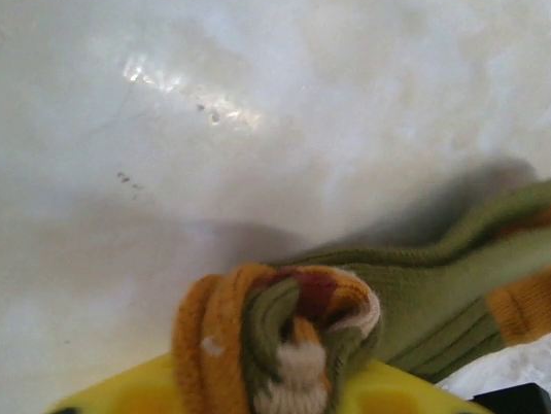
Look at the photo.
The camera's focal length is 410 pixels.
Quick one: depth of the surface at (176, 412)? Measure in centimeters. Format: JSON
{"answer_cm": 6.4}
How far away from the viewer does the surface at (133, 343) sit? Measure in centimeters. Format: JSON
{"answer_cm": 8.3}
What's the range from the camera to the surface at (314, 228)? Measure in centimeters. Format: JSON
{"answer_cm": 9.8}
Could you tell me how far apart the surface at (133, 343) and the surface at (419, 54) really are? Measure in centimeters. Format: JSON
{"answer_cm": 8.9}
